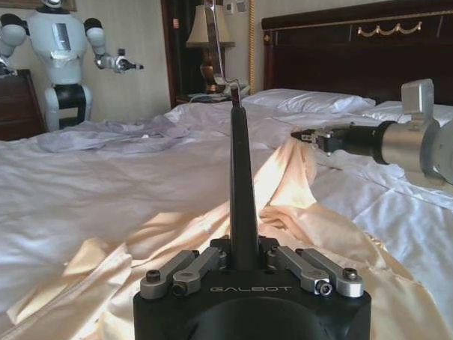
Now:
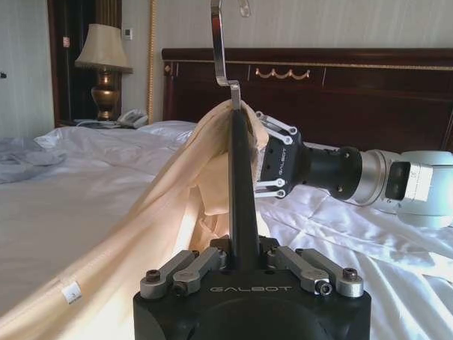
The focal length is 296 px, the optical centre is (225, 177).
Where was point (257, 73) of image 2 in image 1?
[360, 32]
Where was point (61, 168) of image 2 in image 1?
[190, 138]
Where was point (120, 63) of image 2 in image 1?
[223, 39]
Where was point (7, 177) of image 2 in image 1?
[157, 147]
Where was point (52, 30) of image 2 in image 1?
[164, 15]
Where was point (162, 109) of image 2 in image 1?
[263, 78]
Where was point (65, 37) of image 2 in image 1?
[174, 19]
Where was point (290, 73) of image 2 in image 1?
[397, 28]
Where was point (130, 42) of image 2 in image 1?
[232, 16]
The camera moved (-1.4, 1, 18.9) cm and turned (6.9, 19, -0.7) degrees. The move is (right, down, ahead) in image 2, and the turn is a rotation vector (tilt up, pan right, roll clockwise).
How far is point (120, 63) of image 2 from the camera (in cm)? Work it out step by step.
Same point in image 1: (223, 39)
Lens distortion: small
Without the rotation = (223, 39) rotated by (-6.9, -19, 0.7) degrees = (125, 73)
Shift in y = 73 - 63 = 10 px
Pixels from centre = 73 - 177 = -104 px
Depth = (focal length * move down - pixels from centre * move ahead) / shift = (296 * 1 - (-104) * 18.9) / 10 = (296 - (-1965.6)) / 10 = 2261.6 / 10 = 226.2 cm
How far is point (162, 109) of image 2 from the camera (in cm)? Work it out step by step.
Same point in image 1: (263, 78)
Lens distortion: small
Without the rotation = (263, 78) rotated by (-6.9, -19, 0.7) degrees = (165, 115)
Shift in y = 115 - 109 = 6 px, too small to triangulate
Depth ≈ 231.8 cm
